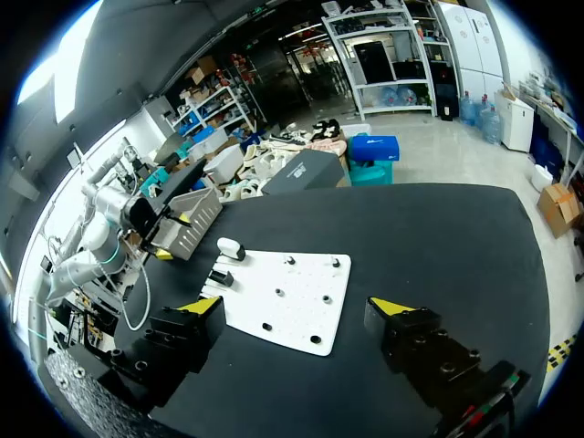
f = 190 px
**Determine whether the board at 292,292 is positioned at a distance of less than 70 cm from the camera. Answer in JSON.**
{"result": true}

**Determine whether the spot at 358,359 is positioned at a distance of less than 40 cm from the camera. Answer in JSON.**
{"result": true}

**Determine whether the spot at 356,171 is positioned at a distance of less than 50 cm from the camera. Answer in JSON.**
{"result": false}

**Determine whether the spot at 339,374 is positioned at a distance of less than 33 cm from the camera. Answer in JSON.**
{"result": true}

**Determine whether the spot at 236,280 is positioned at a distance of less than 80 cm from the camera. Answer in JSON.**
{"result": true}

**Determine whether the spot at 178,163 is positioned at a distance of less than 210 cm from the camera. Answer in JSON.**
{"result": false}

